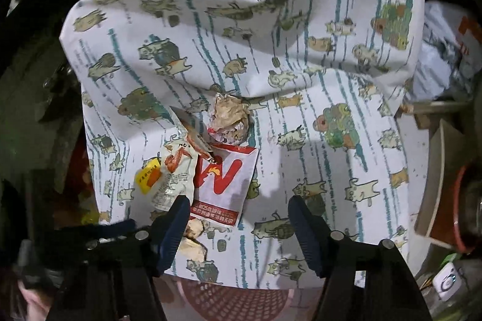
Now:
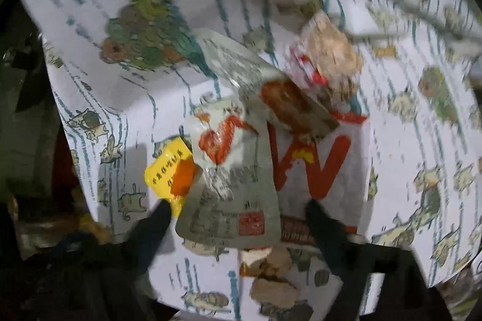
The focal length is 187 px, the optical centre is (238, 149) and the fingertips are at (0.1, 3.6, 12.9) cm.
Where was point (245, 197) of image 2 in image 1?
[180, 188]
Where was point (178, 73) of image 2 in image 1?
[158, 122]
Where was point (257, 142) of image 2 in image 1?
[190, 161]
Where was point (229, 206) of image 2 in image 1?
[172, 192]
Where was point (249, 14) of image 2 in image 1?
[191, 93]
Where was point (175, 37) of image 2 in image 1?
[153, 106]
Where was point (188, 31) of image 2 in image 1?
[159, 103]
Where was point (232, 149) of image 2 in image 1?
[178, 165]
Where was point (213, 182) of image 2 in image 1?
[167, 181]
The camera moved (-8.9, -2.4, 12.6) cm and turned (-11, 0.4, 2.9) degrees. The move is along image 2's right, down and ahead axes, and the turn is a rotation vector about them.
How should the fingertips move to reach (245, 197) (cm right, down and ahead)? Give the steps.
Same point in image 1: (180, 188)
Lens distortion: too large to triangulate
Depth by eye ≈ 13.2 cm
Right of the camera = (x − centre x) × depth / focal length = (245 − 238) × 13.2 / 187 = 0.5 cm
Down from the camera = (y − centre y) × depth / focal length = (197 − 149) × 13.2 / 187 = 3.4 cm
From the fingertips = (right, down, depth) − fingertips = (0.5, 3.4, 13.2) − (0.1, 3.6, 12.9) = (0.4, -0.2, 0.3) cm
Would closing now pinch that exact spot? yes
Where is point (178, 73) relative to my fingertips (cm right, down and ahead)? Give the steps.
Same point in image 1: (158, 122)
Lens distortion: too large to triangulate
Depth by eye ≈ 15.9 cm
Right of the camera ≈ -5.7 cm
Down from the camera ≈ -7.1 cm
From the fingertips = (right, down, depth) − fingertips = (-5.7, -7.1, 15.9) − (0.1, 3.6, 12.9) = (-5.8, -10.7, 3.0) cm
Would closing now pinch that exact spot? no
